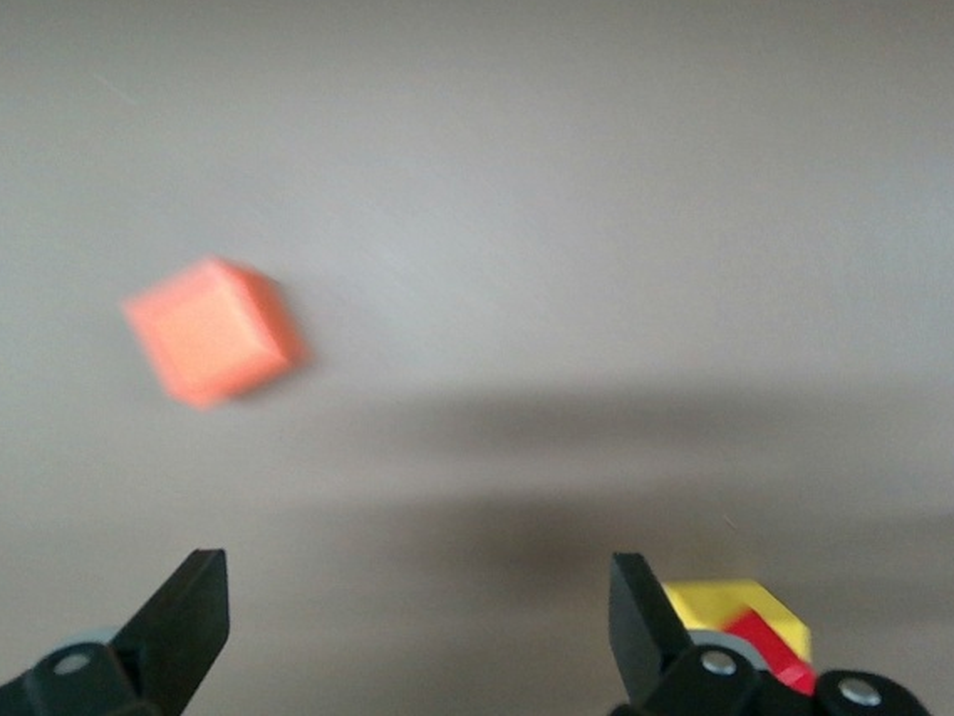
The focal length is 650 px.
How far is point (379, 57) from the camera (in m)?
0.332
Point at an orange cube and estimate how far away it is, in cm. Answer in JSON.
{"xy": [215, 329], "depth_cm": 29.3}
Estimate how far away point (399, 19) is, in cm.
33.1
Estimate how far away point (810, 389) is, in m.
0.332
